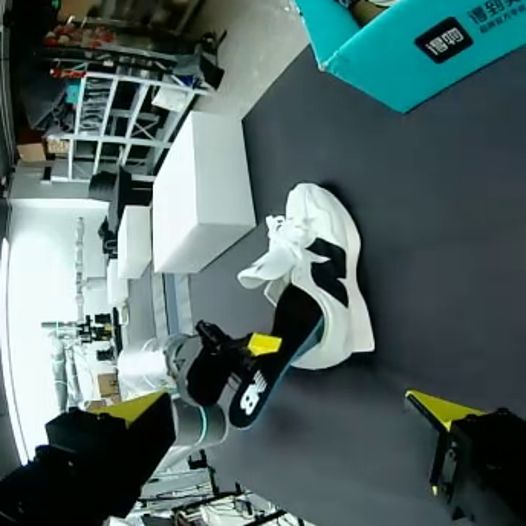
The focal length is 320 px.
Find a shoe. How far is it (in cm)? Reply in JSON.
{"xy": [315, 243], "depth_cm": 45.1}
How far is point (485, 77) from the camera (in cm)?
28.0
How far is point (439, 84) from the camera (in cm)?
32.2
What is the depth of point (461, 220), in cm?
33.5
